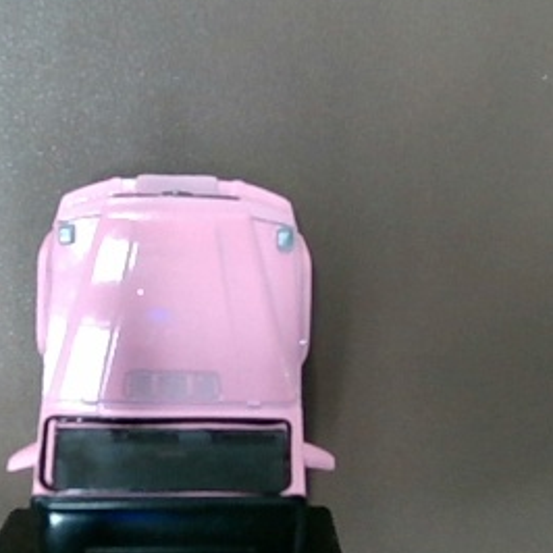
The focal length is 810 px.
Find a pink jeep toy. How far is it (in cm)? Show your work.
Location: (173, 277)
Opposite edges: (171, 177), (171, 493)
Span in pixels = 493 − 177 = 316 px
Actual span ≈ 5.7 cm
Distance = focal length × actual span / span in pixels = 810 × 5.7 / 316 = 14.6 cm
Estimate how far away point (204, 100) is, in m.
0.168
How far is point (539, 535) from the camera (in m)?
0.174
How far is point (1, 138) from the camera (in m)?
0.167
